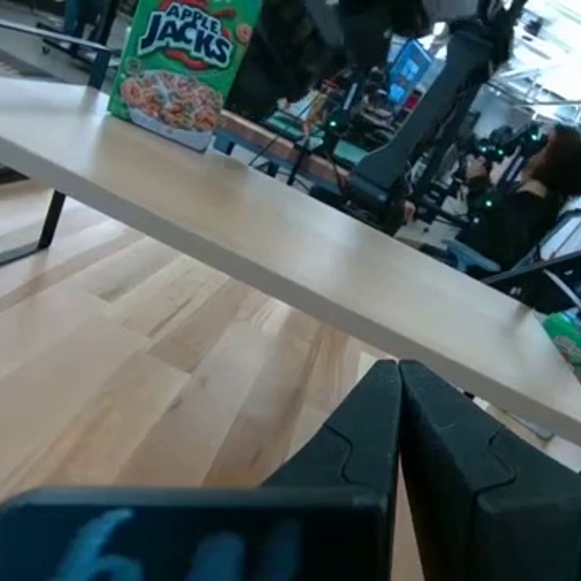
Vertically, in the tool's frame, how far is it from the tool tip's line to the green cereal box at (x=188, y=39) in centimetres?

9.8 cm up

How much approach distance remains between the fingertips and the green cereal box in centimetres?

29.2 cm

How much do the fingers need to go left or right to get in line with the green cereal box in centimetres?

12.5 cm to the left

